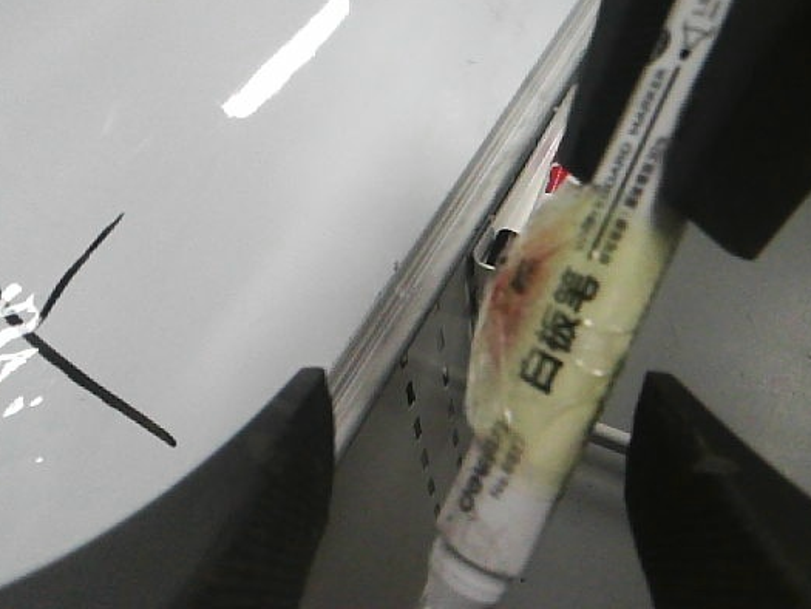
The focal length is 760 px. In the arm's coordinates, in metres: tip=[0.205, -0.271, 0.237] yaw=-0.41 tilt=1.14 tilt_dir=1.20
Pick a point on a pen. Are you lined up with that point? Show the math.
Pen: pixel (561, 333)
Spot straight below the gripper: (481, 423)
Gap right in the image ≈ 0.013 m
Gap up in the image ≈ 0.009 m
Image right, in the arm's axes = (cos(yaw), sin(yaw)) = (cos(-0.41), sin(-0.41)) = (0.917, -0.399)
Image up, in the arm's axes = (-sin(yaw), cos(yaw)) = (0.399, 0.917)
Move = gap right × image right + gap up × image up = 0.013 × (0.917, -0.399) + 0.009 × (0.399, 0.917) = (0.016, 0.003) m
Goal = tip + move = (0.205, -0.271) + (0.016, 0.003) = (0.221, -0.268) m
Distance to move = √(0.016² + 0.003²) = 0.016 m
Lined up (within 0.02 m)? 0.016 < 0.02, so yes
